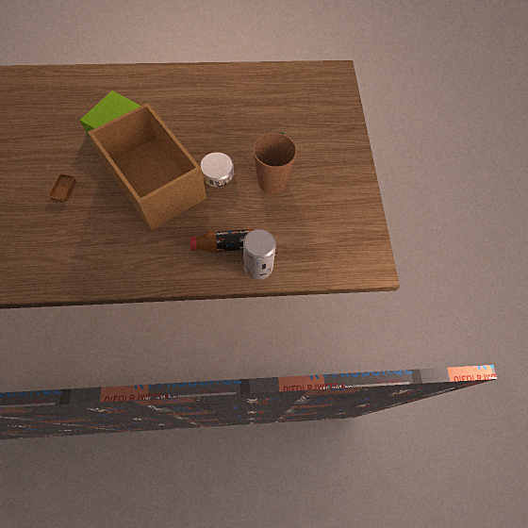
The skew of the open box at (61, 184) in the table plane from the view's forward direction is 9°.
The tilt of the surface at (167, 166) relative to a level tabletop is 0°.
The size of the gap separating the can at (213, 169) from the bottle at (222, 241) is 137 millimetres.
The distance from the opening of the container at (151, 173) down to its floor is 109 millimetres.
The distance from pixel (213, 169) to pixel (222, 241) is 203 millimetres.
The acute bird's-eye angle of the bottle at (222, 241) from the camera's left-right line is 6°.
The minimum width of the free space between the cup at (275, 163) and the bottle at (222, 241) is 117 millimetres.
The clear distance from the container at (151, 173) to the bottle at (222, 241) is 82 millimetres.
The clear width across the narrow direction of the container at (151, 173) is 137 millimetres.
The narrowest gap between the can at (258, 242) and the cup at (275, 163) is 152 millimetres.
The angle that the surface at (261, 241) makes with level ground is 0°.
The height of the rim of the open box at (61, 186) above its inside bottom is 12 millimetres.
